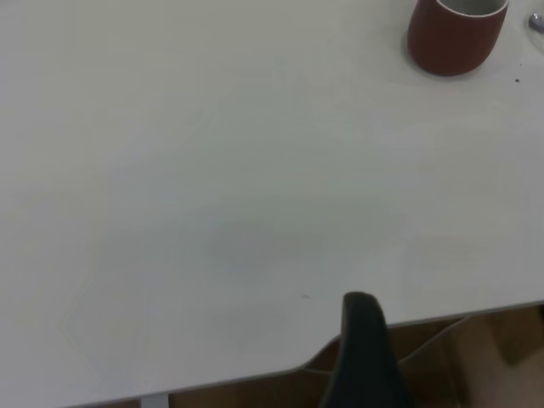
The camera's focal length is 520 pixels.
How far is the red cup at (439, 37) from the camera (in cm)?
52.0
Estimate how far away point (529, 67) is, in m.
0.578
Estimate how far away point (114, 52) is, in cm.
57.5
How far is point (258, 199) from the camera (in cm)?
50.3
